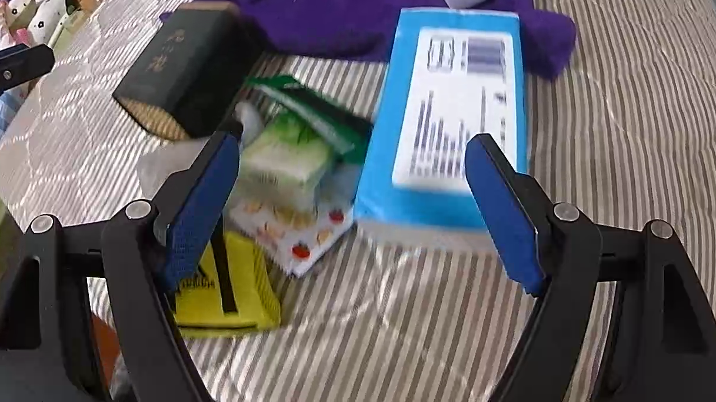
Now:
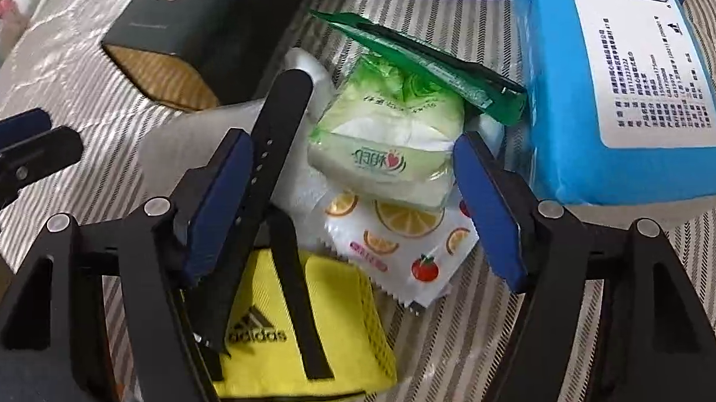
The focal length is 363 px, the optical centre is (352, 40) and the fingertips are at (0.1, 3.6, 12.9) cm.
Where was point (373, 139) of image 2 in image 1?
[269, 167]
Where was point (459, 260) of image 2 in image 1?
[324, 248]
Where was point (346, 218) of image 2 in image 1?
[255, 214]
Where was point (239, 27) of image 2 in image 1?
[203, 88]
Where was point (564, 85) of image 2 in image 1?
[379, 142]
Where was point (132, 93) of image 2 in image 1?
[134, 127]
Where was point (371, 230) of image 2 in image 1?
[269, 223]
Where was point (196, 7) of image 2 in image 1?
[173, 75]
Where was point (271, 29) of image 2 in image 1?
[228, 87]
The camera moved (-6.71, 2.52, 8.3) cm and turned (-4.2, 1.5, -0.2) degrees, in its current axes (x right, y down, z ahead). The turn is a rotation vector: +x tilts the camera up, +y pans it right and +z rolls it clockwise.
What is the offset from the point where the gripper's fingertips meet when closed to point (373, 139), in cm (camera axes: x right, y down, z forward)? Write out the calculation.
Match in image 1: (269, 167)
Lens distortion: too large to triangulate
Depth ≈ 13.8 cm
Right of the camera = (x - centre x) · depth / focal length = (373 - 352) · 13.8 / 363 = 0.8 cm
Down from the camera = (y - centre y) · depth / focal length = (139 - 40) · 13.8 / 363 = 3.8 cm
Offset = (right, down, depth) - fingertips = (0.8, 3.8, 13.8) - (0.1, 3.6, 12.9) = (0.7, 0.2, 0.9) cm
Would the fingertips close on that exact spot? maybe
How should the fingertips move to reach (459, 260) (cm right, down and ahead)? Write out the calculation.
Match in image 1: (324, 248)
Lens distortion: too large to triangulate
Depth ≈ 12.6 cm
Right of the camera ≈ 4.5 cm
Down from the camera ≈ 9.1 cm
Offset = (right, down, depth) - fingertips = (4.5, 9.1, 12.6) - (0.1, 3.6, 12.9) = (4.4, 5.5, -0.3) cm
Would the fingertips close on that exact spot? no
